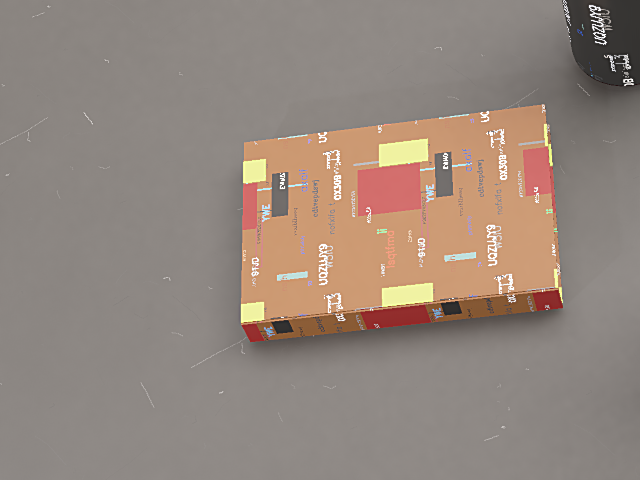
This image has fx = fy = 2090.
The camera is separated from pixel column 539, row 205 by 116.6 cm.
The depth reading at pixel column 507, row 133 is 119.5 cm.
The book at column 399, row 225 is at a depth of 117.9 cm.
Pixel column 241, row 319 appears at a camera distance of 117.1 cm.
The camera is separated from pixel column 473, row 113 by 120.7 cm.
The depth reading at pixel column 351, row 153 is 121.2 cm.
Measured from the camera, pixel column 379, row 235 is 117.9 cm away.
